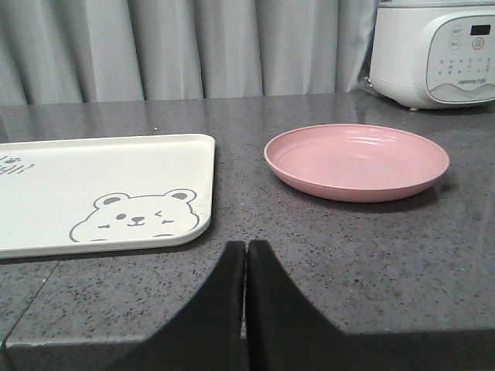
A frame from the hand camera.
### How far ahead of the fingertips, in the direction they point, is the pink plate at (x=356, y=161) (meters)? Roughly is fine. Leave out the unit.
0.33

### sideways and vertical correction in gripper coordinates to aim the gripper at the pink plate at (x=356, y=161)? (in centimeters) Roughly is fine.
13 right and 8 down

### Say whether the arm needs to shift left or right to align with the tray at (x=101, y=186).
left

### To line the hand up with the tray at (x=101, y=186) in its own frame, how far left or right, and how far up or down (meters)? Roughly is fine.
0.16 left and 0.10 down

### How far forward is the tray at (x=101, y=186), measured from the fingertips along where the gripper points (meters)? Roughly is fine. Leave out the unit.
0.30

